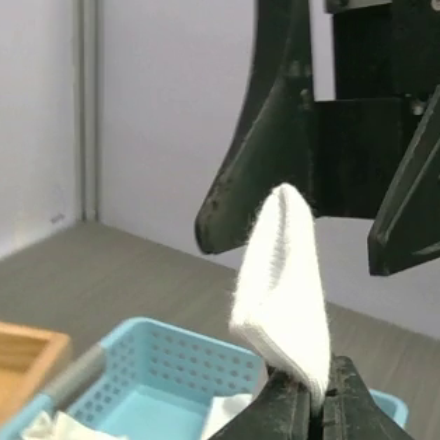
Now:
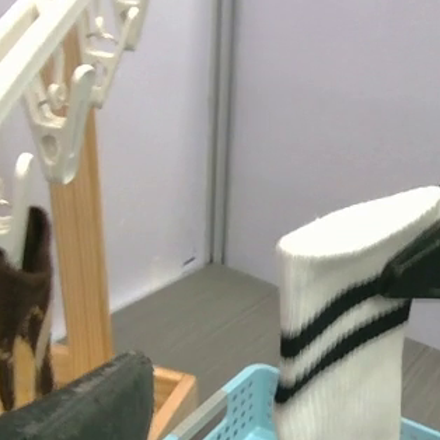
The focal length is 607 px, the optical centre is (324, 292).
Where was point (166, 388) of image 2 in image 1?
[34, 348]
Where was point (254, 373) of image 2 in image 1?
[134, 327]
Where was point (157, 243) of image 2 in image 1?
[20, 197]
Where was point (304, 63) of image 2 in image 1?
[178, 1]
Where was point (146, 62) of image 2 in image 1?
out of view
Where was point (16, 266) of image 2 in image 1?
out of view
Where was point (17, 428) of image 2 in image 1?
on the gripper
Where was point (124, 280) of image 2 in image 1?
out of view
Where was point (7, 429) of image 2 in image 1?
on the gripper
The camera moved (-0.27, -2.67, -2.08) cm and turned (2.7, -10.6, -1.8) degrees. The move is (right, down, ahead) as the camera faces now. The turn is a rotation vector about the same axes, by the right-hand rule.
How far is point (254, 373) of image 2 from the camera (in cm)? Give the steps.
In image 1: (134, 327)
Lens distortion: small
With the camera's turn undone = (134, 327) rotated by (-2.7, 10.6, 1.8) degrees = (250, 350)
Shift in y = 350 − 373 = -23 px
Pixels from centre = 350 − 292 = 58 px
Depth = (focal length × move down − pixels from centre × move ahead) ÷ shift = (607 × (-2.67) − 58 × (-2.08)) ÷ (-23) = (-1620.69 − (-120.64)) ÷ (-23) = -1500.05 ÷ (-23) = 65.2 cm
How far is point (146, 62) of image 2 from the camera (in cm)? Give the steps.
In image 1: out of view, so can't triangulate
Estimated depth ≈ 81.8 cm
